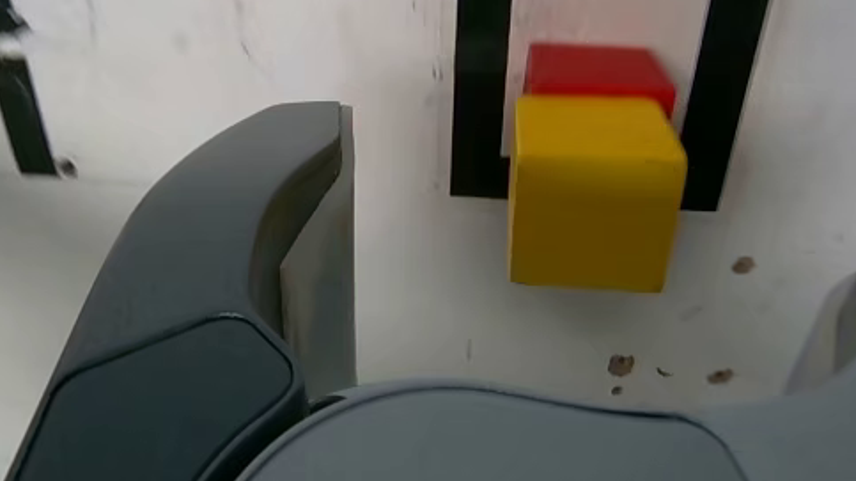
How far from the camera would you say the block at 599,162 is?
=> 17.4 centimeters
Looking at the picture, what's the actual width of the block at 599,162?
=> 4.2 centimeters
